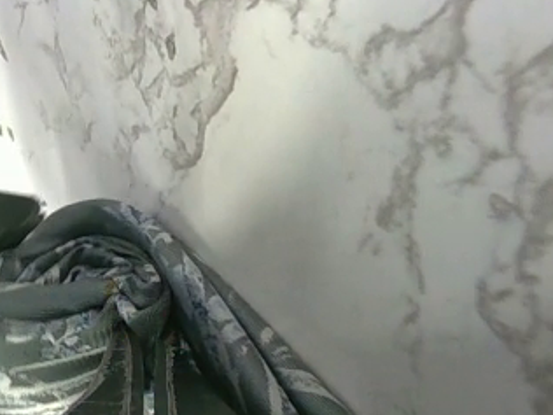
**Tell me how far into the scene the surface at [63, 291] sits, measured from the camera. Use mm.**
Roughly 130 mm from the viewpoint.

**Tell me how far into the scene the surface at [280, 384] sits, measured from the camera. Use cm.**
Around 11.3 cm.

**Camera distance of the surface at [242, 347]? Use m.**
Approximately 0.117 m.

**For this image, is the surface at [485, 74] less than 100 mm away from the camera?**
Yes.

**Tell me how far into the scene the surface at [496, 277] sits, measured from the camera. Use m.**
Depth: 0.079 m.

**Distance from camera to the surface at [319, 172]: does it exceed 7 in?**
No.

